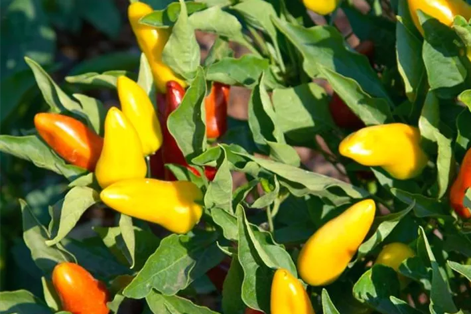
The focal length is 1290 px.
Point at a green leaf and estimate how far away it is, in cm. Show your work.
Position in the image: (332, 56)
Opposite edges: (273, 20), (391, 101)
Size in pixels = √((391 - 273)² + (101 - 20)²) = 143 px
True size ≈ 9.3 cm
Depth = focal length · true size / size in pixels = 1290 · 9.3 / 143 = 83.9 cm
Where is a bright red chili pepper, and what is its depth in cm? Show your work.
Position in the image: (169, 139)
Opposite edges: (166, 83), (174, 179)
Size in pixels = √((174 - 166)² + (179 - 83)²) = 96 px
True size ≈ 6.2 cm
Depth = focal length · true size / size in pixels = 1290 · 6.2 / 96 = 83.3 cm
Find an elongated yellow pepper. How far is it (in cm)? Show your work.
Position in the image: (156, 202)
Opposite edges: (101, 192), (201, 210)
Size in pixels = √((201 - 101)² + (210 - 192)²) = 102 px
True size ≈ 6.3 cm
Depth = focal length · true size / size in pixels = 1290 · 6.3 / 102 = 79.7 cm
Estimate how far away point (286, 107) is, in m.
0.829
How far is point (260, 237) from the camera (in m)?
0.755
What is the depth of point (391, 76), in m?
0.871
